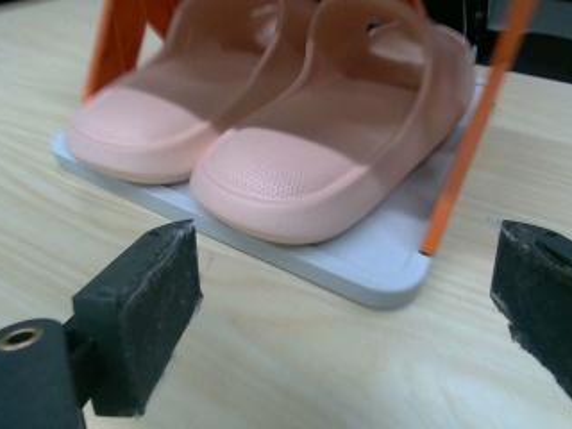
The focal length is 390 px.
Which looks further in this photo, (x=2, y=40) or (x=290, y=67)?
(x=2, y=40)

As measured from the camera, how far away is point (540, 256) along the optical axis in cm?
7.6

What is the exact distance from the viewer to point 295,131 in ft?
0.64

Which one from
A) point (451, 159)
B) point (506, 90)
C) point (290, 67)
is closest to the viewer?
point (451, 159)

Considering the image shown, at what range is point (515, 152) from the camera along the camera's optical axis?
26.3cm

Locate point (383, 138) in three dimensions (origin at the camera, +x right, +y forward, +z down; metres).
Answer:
(0.051, 0.201, -0.040)

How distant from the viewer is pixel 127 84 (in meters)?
0.24

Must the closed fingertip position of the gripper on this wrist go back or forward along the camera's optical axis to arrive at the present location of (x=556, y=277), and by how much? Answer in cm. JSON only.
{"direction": "back", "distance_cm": 4.0}

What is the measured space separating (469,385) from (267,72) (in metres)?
0.21

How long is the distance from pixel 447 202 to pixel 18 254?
0.21 m

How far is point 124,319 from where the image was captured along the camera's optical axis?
0.07 m

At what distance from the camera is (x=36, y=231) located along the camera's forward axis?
209 millimetres

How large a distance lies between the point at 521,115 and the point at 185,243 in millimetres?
315

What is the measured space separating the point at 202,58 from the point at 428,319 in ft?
0.76

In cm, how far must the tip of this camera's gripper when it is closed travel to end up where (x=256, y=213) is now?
6.2

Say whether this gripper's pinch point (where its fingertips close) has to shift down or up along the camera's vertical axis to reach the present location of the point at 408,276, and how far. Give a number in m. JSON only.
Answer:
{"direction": "down", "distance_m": 0.021}

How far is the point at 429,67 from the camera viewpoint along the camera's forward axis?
0.649ft

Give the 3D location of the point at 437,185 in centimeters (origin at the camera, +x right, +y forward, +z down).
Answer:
(8.6, 21.6, -1.7)

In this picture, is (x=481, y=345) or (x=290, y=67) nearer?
(x=481, y=345)

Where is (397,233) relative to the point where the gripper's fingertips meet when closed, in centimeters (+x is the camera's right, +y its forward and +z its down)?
(3.9, 7.6, 0.3)

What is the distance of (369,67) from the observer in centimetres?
27.5

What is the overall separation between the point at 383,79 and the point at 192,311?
0.23 m

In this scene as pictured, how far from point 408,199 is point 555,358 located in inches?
5.50

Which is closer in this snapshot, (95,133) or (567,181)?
(95,133)

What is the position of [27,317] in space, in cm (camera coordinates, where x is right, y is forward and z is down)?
(-10.9, 17.1, 4.4)

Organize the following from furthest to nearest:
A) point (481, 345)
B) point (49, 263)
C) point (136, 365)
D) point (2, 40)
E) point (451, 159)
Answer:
point (2, 40), point (451, 159), point (49, 263), point (481, 345), point (136, 365)

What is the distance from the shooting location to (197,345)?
15.9 centimetres
